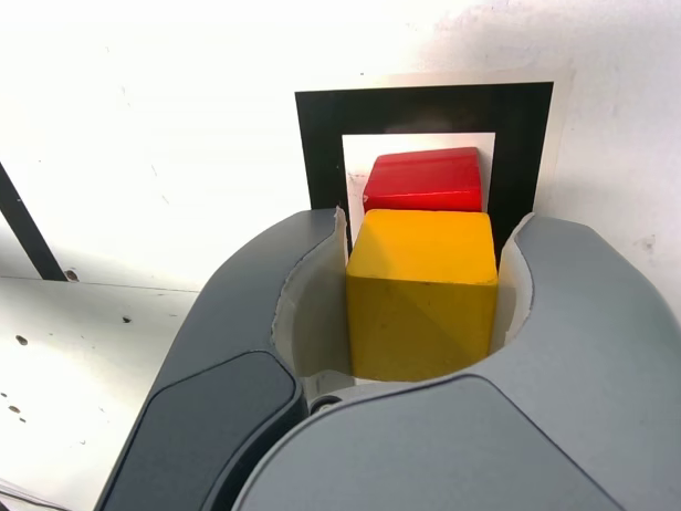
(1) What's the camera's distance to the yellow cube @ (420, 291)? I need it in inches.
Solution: Looking through the camera, the yellow cube @ (420, 291) is about 4.4 in away.
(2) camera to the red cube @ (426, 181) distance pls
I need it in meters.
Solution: Relative to the camera, the red cube @ (426, 181) sits at a depth of 0.152 m.
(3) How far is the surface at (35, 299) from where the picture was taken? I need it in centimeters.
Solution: Seen from the camera, the surface at (35, 299) lies at a depth of 29.1 cm.
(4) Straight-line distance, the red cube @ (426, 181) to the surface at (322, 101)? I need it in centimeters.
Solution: The vector from the red cube @ (426, 181) to the surface at (322, 101) has a length of 5.7 cm.
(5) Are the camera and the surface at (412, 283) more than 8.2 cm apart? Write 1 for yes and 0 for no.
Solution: 1
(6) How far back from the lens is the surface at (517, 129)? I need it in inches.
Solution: In this image, the depth of the surface at (517, 129) is roughly 6.5 in.
